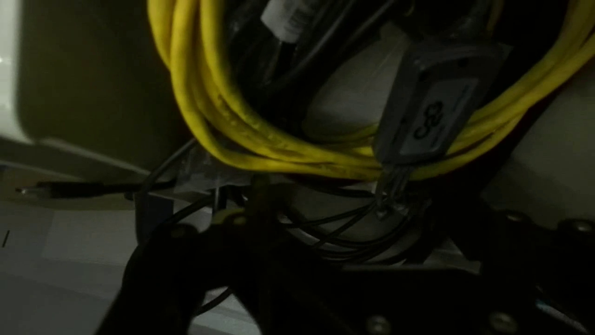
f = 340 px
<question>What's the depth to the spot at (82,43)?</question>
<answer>10.8cm</answer>
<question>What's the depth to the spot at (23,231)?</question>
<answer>33.7cm</answer>
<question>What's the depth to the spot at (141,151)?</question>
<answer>14.6cm</answer>
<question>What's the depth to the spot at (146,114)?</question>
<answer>14.6cm</answer>
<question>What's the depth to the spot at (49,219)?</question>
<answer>33.5cm</answer>
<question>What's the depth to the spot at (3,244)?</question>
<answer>33.6cm</answer>
